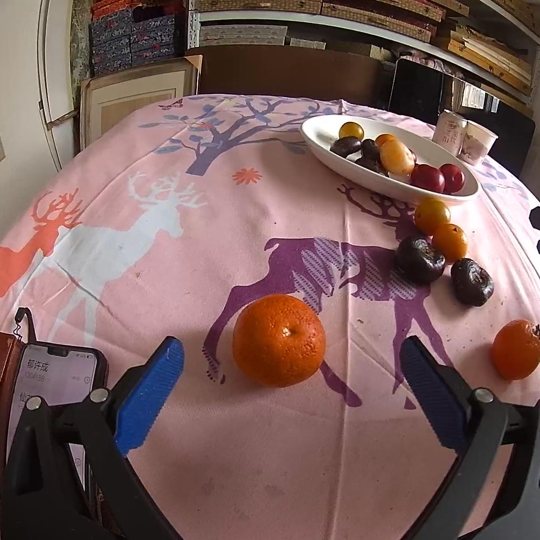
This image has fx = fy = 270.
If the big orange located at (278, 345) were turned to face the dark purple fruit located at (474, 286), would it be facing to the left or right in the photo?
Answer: right
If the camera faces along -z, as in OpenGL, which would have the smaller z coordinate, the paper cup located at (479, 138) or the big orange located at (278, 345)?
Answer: the paper cup
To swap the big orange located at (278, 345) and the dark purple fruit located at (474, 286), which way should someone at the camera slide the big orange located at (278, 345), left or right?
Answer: right
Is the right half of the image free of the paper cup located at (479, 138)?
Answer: no
